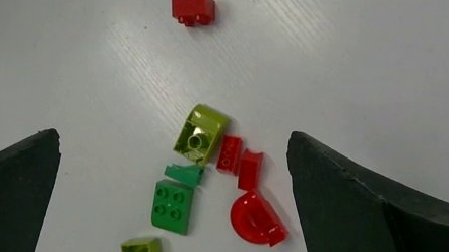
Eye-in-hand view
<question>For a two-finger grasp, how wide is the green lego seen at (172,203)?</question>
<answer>Approx. 1.3 inches.</answer>
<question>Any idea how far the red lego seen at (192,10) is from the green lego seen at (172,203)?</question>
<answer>Approx. 6.9 inches.</answer>
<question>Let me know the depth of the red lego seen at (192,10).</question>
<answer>Approx. 13.9 inches.</answer>
